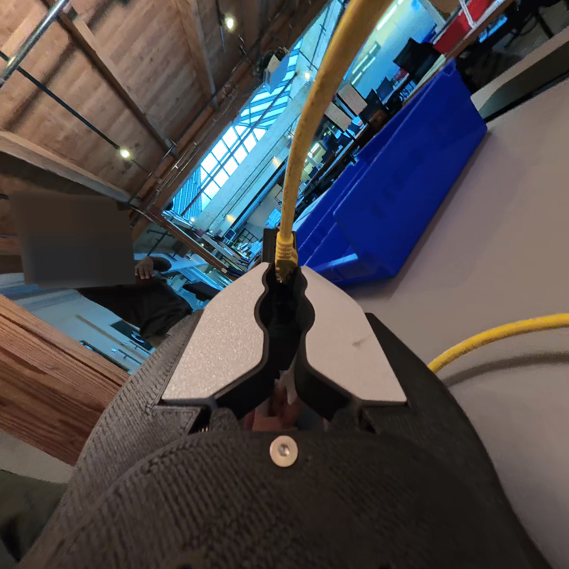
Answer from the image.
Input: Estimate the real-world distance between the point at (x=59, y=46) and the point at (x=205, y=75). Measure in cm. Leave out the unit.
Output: 220.7
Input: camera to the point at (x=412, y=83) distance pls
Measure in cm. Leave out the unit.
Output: 424.7
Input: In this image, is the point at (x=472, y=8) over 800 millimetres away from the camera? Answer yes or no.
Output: Yes.
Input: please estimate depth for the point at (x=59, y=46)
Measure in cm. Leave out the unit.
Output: 227.0
